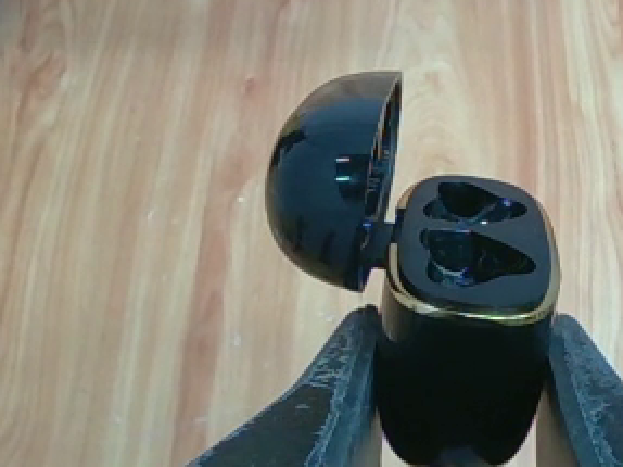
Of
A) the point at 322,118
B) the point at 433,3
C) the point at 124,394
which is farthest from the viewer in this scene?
the point at 433,3

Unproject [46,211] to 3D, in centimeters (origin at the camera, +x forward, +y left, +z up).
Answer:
(44.9, 11.7, 1.0)

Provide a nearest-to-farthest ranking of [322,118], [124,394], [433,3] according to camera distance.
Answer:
[322,118] → [124,394] → [433,3]

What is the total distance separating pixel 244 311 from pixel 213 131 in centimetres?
9.5

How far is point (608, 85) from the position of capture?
0.462 metres

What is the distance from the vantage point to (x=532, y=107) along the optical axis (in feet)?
1.506

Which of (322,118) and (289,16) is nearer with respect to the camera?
(322,118)

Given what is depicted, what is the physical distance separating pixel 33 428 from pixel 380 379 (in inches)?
12.20

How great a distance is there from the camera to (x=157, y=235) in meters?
0.440

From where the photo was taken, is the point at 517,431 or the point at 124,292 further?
the point at 124,292

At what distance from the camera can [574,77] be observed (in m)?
0.466

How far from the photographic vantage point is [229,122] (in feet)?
1.526

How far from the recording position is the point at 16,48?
493mm

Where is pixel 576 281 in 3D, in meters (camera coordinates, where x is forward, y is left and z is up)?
(0.415, -0.121, -0.022)

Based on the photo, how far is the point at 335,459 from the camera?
3.62 inches

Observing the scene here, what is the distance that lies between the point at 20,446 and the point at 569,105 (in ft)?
0.956

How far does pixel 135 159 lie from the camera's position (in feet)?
1.505

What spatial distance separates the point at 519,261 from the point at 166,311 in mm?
318

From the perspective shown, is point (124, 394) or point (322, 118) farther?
point (124, 394)

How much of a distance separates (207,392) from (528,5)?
25.9cm

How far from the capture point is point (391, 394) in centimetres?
12.1

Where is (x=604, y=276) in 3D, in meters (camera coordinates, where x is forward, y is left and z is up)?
(0.414, -0.134, -0.020)
